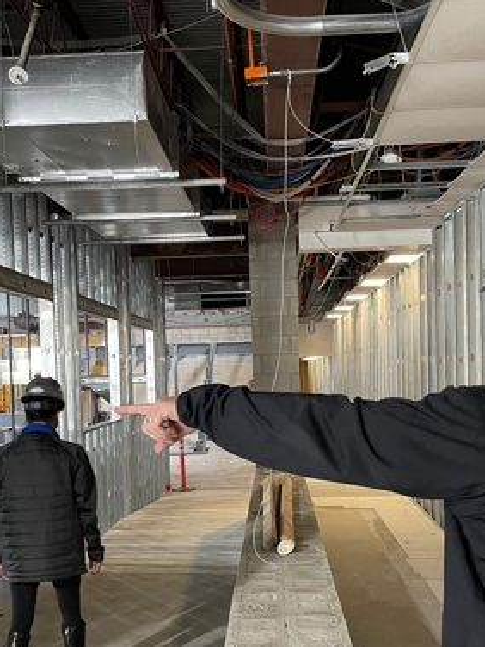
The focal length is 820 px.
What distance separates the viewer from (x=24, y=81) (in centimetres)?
387

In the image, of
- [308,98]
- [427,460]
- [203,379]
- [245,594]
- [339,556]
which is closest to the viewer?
[427,460]

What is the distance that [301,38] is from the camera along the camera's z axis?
371 centimetres

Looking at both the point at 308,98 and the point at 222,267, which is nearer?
the point at 308,98

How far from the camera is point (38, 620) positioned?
204 inches

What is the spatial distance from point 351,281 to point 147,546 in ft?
23.1

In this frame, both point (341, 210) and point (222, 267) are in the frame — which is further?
point (222, 267)

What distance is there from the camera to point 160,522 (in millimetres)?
9042

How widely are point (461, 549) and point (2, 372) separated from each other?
6.06m

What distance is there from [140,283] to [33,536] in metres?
7.12

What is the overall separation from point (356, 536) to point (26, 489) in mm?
4267

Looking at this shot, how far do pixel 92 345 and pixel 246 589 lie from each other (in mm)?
8871

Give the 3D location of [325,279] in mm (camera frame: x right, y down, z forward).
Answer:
(1282, -659, 12759)

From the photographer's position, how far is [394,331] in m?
10.8

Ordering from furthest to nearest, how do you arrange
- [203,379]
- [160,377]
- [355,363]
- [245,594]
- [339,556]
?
[203,379]
[355,363]
[160,377]
[339,556]
[245,594]

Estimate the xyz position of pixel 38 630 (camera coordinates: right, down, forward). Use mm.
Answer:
(-1276, 1915, 4963)

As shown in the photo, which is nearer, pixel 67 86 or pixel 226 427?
pixel 226 427

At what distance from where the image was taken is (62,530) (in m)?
3.77

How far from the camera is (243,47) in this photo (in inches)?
212

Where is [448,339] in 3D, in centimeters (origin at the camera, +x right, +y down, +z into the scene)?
(181, 15, 726)

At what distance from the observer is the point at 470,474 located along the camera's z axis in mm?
1118

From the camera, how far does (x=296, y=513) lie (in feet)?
17.0

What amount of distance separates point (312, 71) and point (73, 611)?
9.46 feet
